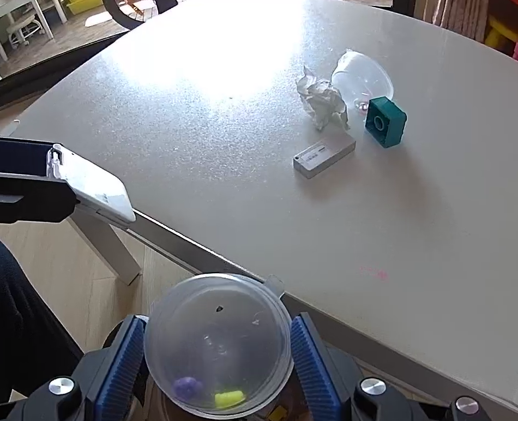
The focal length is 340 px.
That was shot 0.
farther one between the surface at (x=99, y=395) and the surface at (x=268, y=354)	The surface at (x=268, y=354).
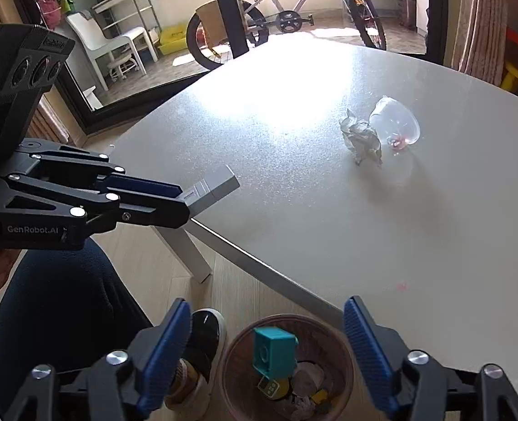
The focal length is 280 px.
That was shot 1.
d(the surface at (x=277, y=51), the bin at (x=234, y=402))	0.715 meters.
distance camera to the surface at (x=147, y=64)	2.420 meters.
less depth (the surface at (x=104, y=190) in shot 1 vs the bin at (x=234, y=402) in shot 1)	The surface at (x=104, y=190) in shot 1.
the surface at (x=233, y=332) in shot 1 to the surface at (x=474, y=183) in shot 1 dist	0.602 meters.
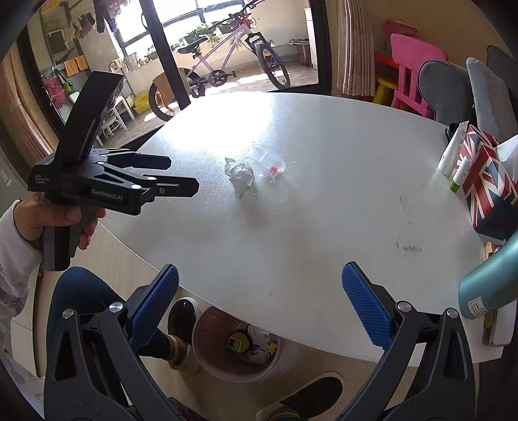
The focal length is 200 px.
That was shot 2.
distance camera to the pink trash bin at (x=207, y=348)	0.411 meters.
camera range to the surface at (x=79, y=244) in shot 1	0.113 meters.
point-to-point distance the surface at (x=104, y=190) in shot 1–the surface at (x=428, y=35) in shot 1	1.695 meters.
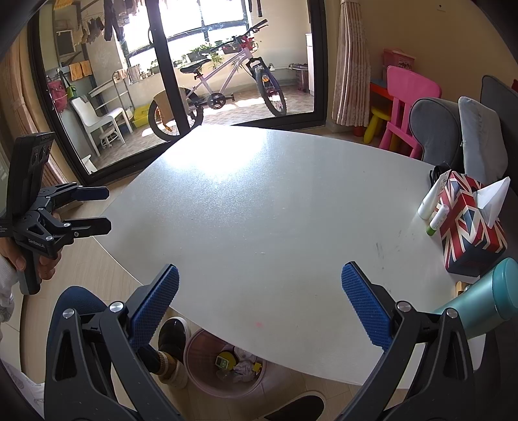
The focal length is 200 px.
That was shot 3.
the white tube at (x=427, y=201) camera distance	0.273 meters.
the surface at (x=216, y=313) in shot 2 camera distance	0.448 meters.
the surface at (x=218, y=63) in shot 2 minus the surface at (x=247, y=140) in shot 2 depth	0.944 meters.
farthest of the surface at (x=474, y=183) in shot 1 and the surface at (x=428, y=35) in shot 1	The surface at (x=428, y=35) in shot 1.
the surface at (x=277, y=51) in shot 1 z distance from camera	0.577 meters.
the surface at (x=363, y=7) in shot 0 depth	0.498 meters.
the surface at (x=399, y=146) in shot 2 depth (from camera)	0.294 meters.
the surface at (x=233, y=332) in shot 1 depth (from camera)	0.642 meters.
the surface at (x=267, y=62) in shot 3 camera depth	2.187 meters.
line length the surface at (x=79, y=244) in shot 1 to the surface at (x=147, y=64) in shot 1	2.956 meters.
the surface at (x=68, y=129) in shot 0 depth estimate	0.338 meters.
